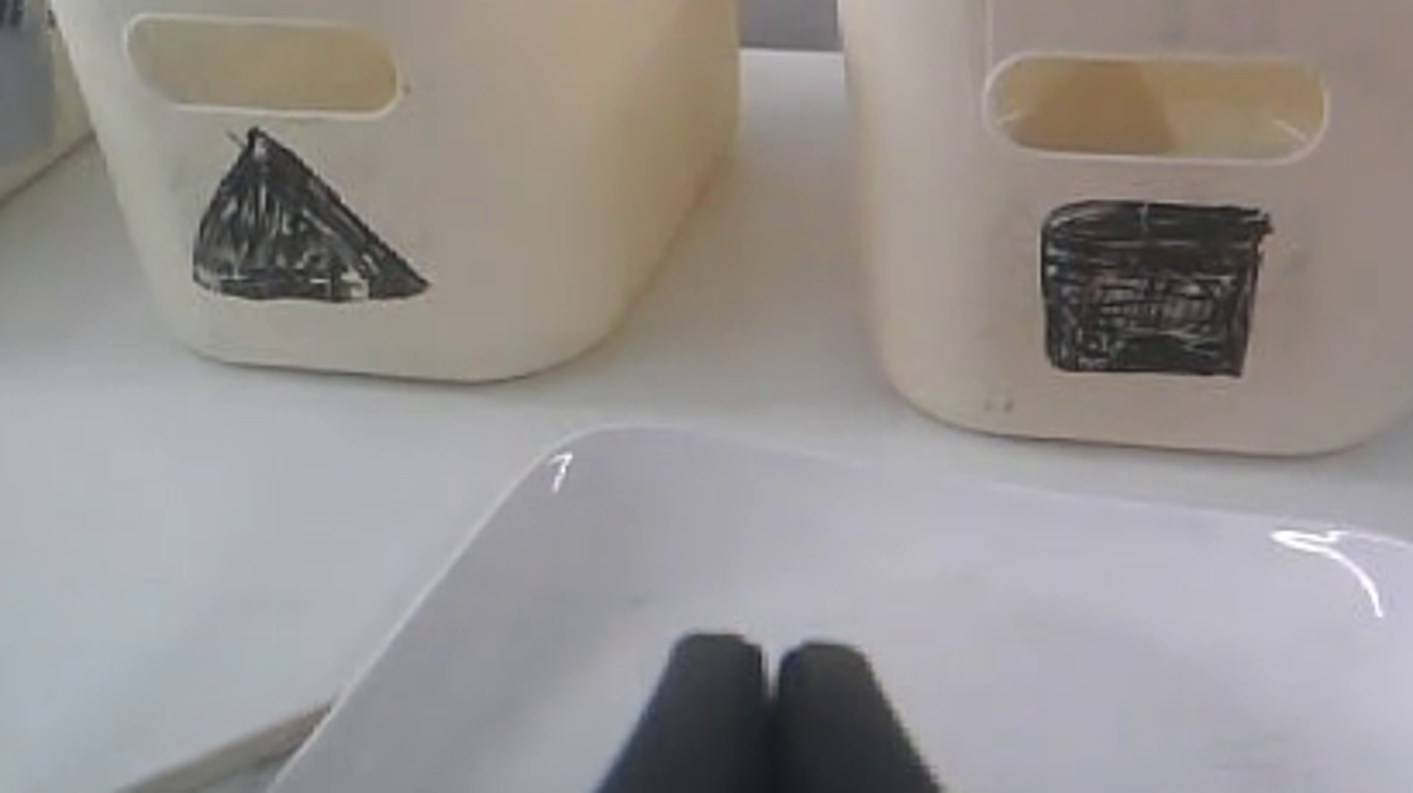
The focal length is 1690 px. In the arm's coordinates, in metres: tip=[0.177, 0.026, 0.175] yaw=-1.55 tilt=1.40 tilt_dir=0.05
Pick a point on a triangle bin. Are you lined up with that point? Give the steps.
Triangle bin: pixel (391, 56)
Spot straight below the gripper: below the picture
Error right in the picture ~ -0.108 m
Error up in the picture ~ 0.340 m
Picture right, in the arm's axes = (cos(yaw), sin(yaw)) = (cos(-1.55), sin(-1.55)) = (0.021, -1.000)
Picture up, in the arm's axes = (-sin(yaw), cos(yaw)) = (1.000, 0.021)
Move = error right * picture right + error up * picture up = -0.108 * (0.021, -1.000) + 0.340 * (1.000, 0.021) = (0.338, 0.115) m
Goal = tip + move = (0.177, 0.026) + (0.338, 0.115) = (0.515, 0.141) m
Distance to move = sqrt(0.338**2 + 0.115**2) = 0.357 m
Lined up (within 0.02 m)? 0.357 >= 0.02, so no
